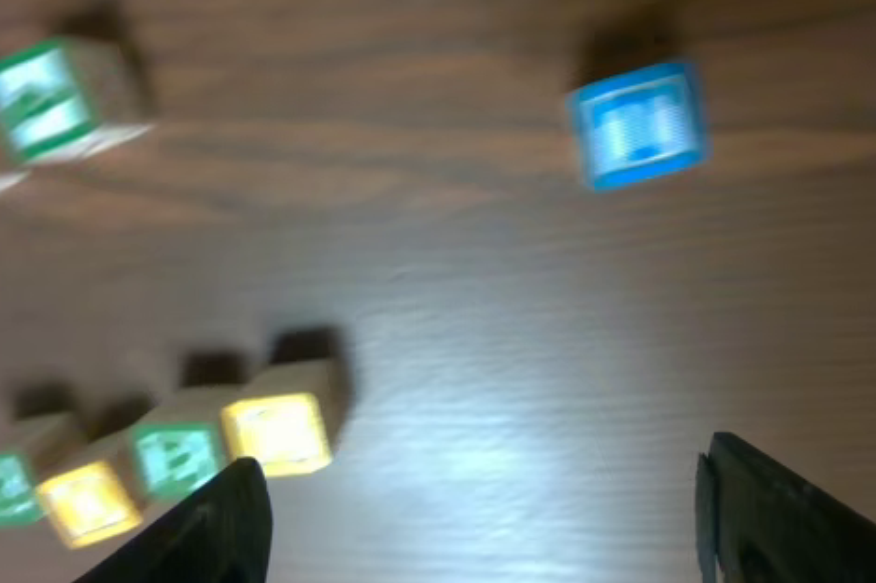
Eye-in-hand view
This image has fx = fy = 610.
### How wide do my fingers need to spread to hold the blue-topped cube at x=634, y=110 in centimeters?
3.5 cm

### I'd like to know the distance between the green-lettered cube at x=58, y=92 and the blue-topped cube at x=634, y=110. Answer in centimeters.
17.5 cm

### Tell me the distance from the camera to the blue-topped cube at x=634, y=110. Answer in centimeters.
17.1 cm

